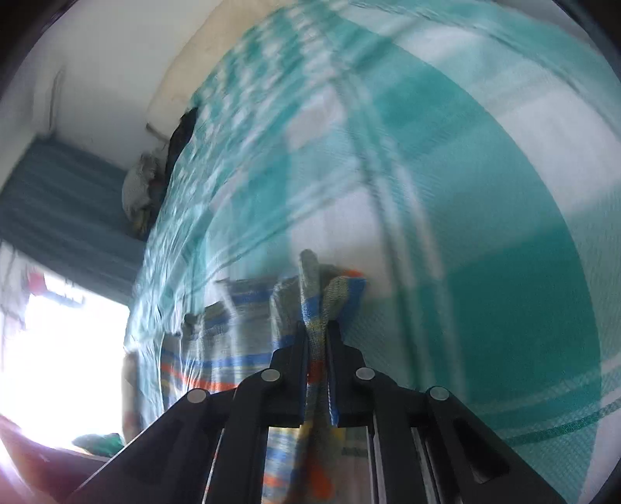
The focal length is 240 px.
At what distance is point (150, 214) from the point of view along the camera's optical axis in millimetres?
1871

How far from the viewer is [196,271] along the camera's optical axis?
0.31 meters

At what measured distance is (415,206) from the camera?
11.3 centimetres

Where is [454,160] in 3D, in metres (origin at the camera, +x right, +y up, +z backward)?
(0.073, 0.055, -0.100)

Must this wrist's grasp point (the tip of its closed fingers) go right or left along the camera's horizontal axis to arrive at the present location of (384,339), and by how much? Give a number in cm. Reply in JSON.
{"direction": "right", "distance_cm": 3.3}

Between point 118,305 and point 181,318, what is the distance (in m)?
2.21

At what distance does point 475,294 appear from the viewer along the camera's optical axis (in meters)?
0.08

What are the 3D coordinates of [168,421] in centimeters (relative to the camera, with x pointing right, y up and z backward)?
(-4.3, -4.6, -5.0)

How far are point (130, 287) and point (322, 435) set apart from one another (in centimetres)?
225.4

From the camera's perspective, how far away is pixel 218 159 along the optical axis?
538mm

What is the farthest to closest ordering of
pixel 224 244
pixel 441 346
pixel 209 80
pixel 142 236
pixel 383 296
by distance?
pixel 142 236
pixel 209 80
pixel 224 244
pixel 383 296
pixel 441 346

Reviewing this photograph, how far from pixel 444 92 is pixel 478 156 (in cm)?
6.4

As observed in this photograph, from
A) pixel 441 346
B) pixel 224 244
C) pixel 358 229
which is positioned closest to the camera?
pixel 441 346

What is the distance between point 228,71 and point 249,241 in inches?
46.85

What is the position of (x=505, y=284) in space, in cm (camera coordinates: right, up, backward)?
(7.7, -0.7, -7.2)

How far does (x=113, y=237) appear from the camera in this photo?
153.7 centimetres

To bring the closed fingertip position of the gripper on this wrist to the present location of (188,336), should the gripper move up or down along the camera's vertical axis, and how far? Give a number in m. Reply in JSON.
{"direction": "down", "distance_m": 0.053}

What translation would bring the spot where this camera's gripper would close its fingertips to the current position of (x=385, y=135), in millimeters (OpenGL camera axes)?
(47, 126, -10)

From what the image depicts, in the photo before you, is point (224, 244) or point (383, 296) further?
point (224, 244)

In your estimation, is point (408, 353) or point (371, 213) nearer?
point (408, 353)

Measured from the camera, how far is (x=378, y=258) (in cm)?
12.2

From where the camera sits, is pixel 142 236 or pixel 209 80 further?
pixel 142 236

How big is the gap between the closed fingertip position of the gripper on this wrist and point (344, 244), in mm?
54

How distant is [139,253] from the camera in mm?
1709

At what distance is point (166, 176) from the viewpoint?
1.47 m

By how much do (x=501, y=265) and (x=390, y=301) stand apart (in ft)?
0.18

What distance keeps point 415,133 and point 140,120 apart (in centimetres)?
223.5
